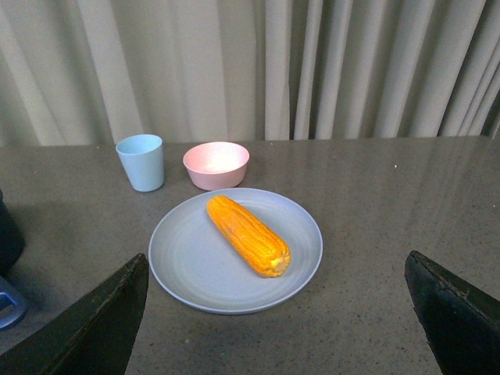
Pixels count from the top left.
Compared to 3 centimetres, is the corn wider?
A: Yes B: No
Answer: A
